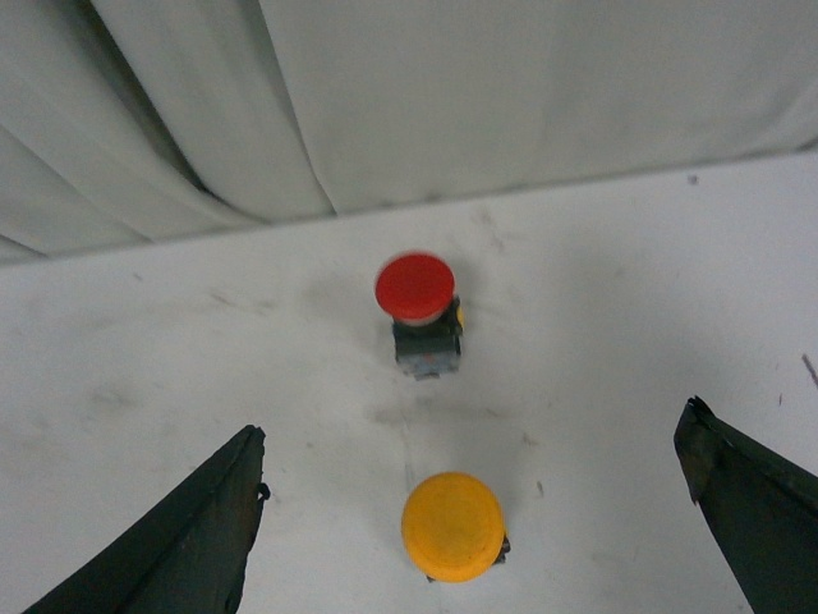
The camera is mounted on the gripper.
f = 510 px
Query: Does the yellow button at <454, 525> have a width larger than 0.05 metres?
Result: no
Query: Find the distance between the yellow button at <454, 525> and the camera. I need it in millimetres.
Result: roughly 184 millimetres
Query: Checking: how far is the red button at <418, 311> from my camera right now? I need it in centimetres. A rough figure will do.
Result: roughly 23 centimetres
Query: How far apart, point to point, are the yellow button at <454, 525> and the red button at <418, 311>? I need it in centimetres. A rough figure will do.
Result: roughly 9 centimetres
